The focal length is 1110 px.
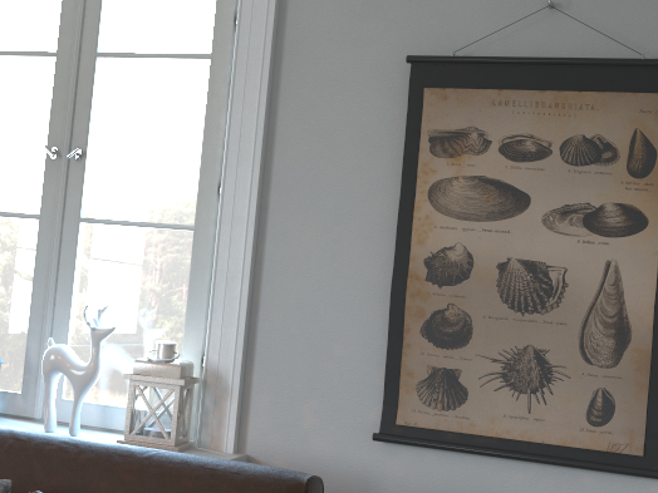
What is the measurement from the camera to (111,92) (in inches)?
144

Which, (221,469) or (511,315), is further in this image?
(511,315)

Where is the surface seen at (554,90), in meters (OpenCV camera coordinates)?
(0.63, -0.44, 3.20)

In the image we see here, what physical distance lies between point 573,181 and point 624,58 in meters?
0.36

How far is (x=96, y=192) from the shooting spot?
3642mm

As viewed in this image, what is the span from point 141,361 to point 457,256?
987mm

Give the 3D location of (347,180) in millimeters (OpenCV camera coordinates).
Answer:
(53, -201, 3383)

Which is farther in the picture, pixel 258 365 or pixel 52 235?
pixel 52 235

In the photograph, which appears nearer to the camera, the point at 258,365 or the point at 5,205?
the point at 258,365

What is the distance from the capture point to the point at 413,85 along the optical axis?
3304 millimetres

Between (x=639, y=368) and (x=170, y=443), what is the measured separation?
134cm

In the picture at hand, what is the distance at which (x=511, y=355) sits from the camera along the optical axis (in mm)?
3187

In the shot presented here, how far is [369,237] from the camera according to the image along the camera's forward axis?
11.0 ft

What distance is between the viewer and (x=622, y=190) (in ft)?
10.3

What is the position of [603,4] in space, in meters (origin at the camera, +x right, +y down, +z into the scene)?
(0.77, -0.68, 3.24)

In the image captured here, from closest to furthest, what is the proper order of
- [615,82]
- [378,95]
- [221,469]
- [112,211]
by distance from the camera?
[221,469] < [615,82] < [378,95] < [112,211]

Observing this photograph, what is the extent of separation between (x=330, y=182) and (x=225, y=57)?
1.83 feet

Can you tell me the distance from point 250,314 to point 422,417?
0.61 meters

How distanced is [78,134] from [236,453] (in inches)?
46.6

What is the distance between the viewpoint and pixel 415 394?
3258mm

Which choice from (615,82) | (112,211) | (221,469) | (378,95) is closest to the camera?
(221,469)

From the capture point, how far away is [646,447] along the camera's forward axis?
308 cm

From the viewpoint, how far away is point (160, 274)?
11.7ft
